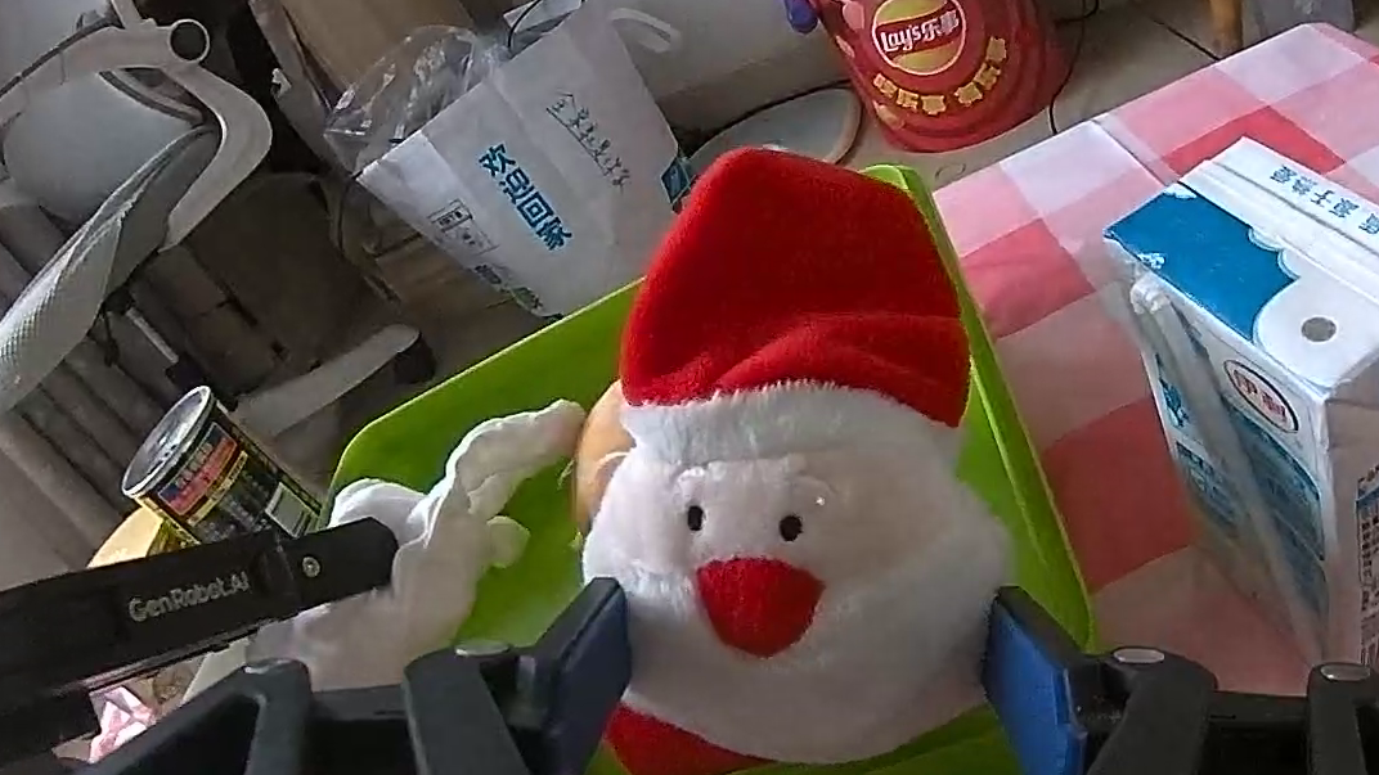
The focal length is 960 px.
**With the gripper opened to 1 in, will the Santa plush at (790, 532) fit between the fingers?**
no

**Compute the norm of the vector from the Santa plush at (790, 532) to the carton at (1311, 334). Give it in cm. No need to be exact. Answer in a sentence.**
A straight line from the Santa plush at (790, 532) to the carton at (1311, 334) would be 9 cm long.

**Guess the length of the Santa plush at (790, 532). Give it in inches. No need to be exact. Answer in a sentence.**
At its longest, the Santa plush at (790, 532) measures roughly 4 in.

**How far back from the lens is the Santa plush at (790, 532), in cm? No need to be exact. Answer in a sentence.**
The z-distance from the camera to the Santa plush at (790, 532) is 13 cm.

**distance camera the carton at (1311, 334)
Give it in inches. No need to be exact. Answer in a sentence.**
The carton at (1311, 334) has a depth from the camera of 5 in.

